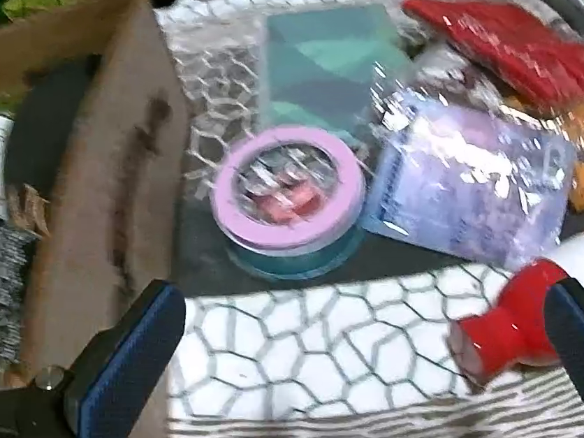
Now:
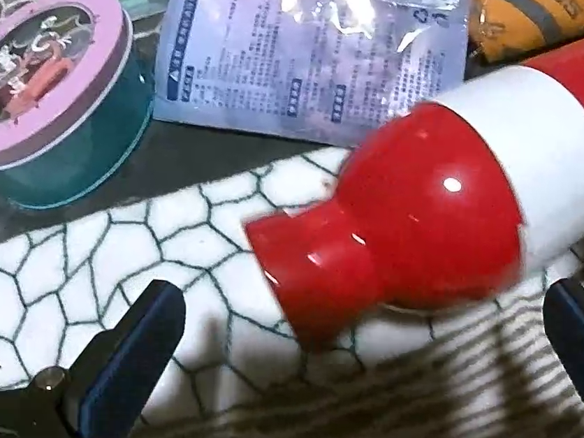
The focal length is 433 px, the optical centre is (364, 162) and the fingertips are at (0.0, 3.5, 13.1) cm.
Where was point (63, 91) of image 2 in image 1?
[326, 215]
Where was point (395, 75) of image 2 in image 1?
[521, 224]
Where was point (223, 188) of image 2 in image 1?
[413, 282]
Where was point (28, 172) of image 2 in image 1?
[291, 259]
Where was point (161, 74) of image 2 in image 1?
[373, 201]
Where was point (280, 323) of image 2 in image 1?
[443, 361]
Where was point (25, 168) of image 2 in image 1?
[292, 257]
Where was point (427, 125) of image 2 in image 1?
[546, 270]
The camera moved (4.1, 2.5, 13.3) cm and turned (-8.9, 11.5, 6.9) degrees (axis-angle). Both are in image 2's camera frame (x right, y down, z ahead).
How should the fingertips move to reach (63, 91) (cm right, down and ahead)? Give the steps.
In image 1: (326, 215)
Lens distortion: too large to triangulate
Estimated depth ≈ 14.1 cm
Right of the camera ≈ -12.0 cm
Down from the camera ≈ -2.8 cm
From the fingertips = (right, down, depth) − fingertips = (-12.0, -2.8, 14.1) − (0.0, 3.5, 13.1) = (-12.0, -6.3, 1.0) cm
If I closed now, would that point be between the fingertips? no
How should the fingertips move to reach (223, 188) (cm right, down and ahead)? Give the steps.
In image 1: (413, 282)
Lens distortion: too large to triangulate
Estimated depth ≈ 17.7 cm
Right of the camera ≈ -6.0 cm
Down from the camera ≈ 1.1 cm
From the fingertips = (right, down, depth) − fingertips = (-6.0, 1.1, 17.7) − (0.0, 3.5, 13.1) = (-6.0, -2.4, 4.6) cm
If I closed now, would that point be between the fingertips? no
